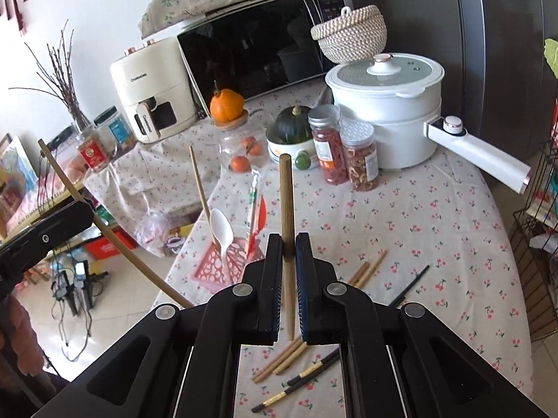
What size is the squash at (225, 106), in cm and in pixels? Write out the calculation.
Real span ~ 7.8 cm
Endpoints: (225, 123), (227, 88)
Apparent span = sqrt((227 - 225)**2 + (123 - 88)**2) = 35 px
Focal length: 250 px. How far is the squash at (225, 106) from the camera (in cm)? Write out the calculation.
Distance = focal length * real span / apparent span = 250 * 7.8 / 35 = 55.7 cm
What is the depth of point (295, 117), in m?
0.53
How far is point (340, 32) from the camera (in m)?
0.44
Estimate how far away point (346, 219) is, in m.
0.42
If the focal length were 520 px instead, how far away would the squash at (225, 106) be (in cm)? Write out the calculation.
Distance = focal length * real span / apparent span = 520 * 7.8 / 35 = 115.9 cm
